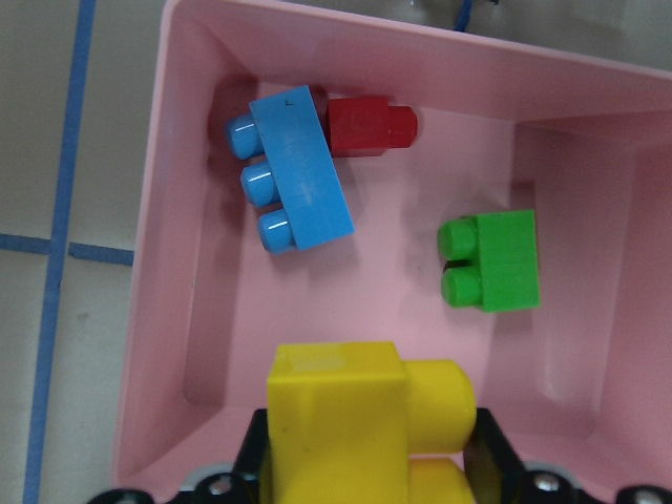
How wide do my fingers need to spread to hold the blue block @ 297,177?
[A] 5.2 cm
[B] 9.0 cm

A

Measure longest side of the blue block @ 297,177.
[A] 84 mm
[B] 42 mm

A

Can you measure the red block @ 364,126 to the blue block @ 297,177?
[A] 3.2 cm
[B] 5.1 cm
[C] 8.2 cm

B

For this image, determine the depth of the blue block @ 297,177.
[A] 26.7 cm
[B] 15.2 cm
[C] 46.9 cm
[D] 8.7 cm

A

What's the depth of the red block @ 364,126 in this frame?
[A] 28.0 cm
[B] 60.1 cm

A

